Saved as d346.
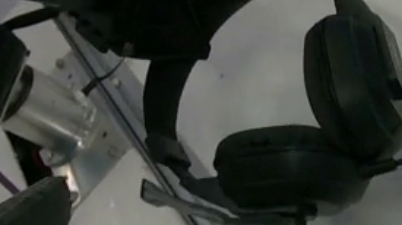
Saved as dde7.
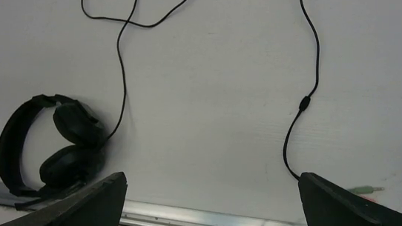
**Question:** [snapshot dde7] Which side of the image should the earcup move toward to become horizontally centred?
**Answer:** right

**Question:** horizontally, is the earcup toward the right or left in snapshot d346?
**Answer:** right

